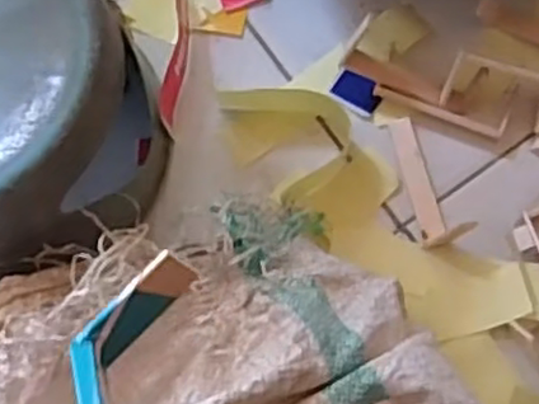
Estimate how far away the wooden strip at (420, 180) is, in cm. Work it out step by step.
Opposite edges: (394, 117), (436, 243)
Physical span: about 10.7 cm
Apparent span = sqrt((436 - 394)^2 + (243 - 117)^2) = 133 px
Focal length: about 800 px
Distance = focal length * physical span / apparent span = 800 * 10.7 / 133 = 64.4 cm
